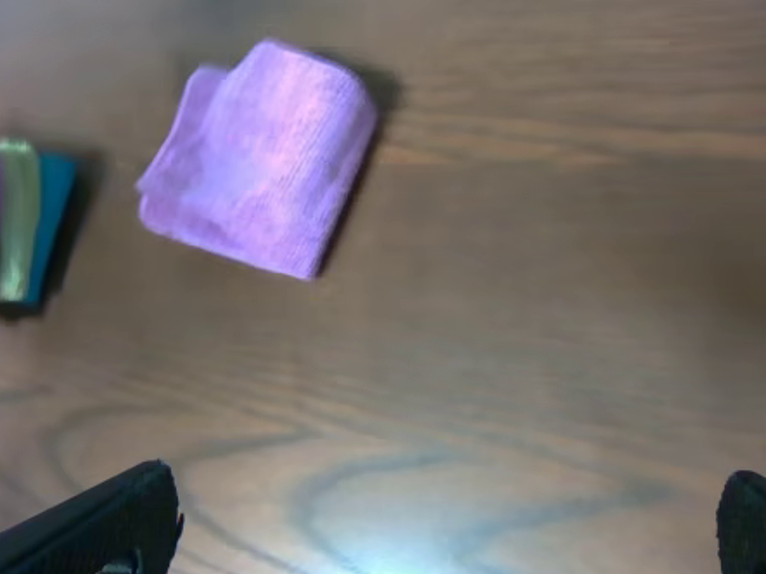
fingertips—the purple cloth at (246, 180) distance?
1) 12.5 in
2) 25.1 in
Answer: 1
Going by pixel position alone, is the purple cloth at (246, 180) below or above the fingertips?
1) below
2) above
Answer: 2
